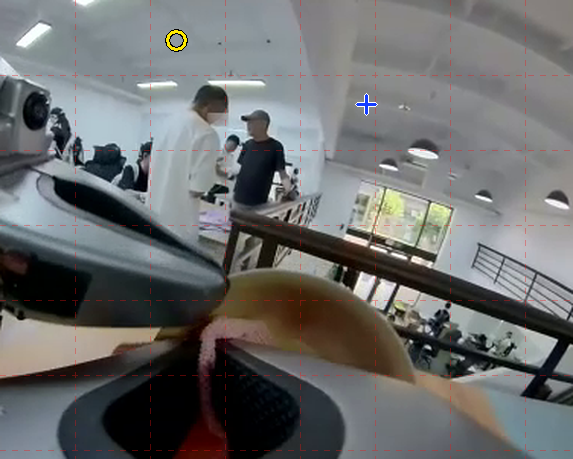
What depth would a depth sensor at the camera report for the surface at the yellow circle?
The camera depth at the surface at the yellow circle is 3.68 m.
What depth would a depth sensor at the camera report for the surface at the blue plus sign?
Along the camera's viewing axis, the surface at the blue plus sign is 5.51 m out.
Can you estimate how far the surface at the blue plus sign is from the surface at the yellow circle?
Straight-line distance, the surface at the yellow circle to the surface at the blue plus sign: 4.69 m.
